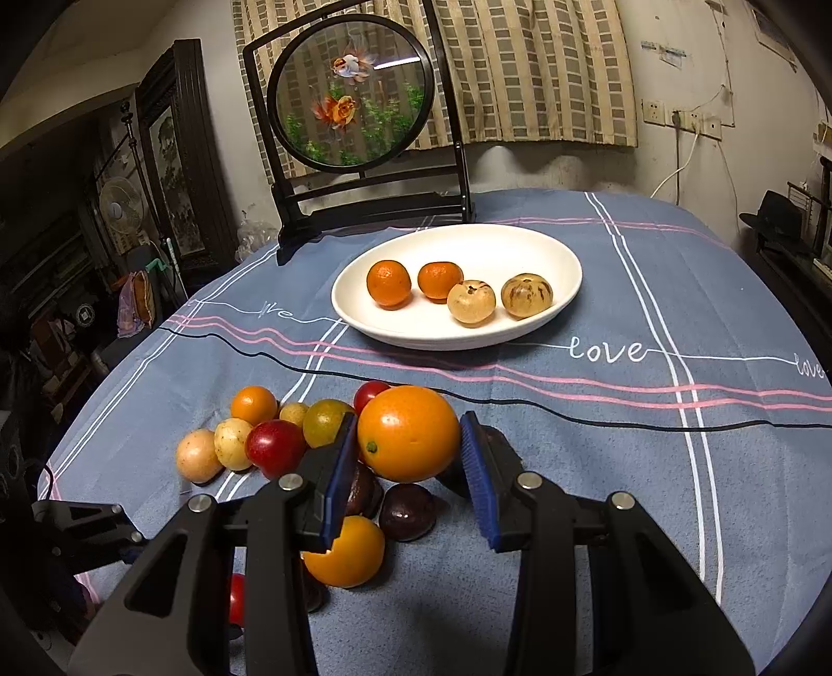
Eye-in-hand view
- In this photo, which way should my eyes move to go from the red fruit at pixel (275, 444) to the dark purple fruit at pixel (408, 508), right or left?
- Right
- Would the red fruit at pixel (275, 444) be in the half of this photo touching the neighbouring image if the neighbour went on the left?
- Yes
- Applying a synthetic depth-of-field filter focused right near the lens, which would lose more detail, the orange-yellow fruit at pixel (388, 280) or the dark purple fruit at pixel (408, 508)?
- The orange-yellow fruit
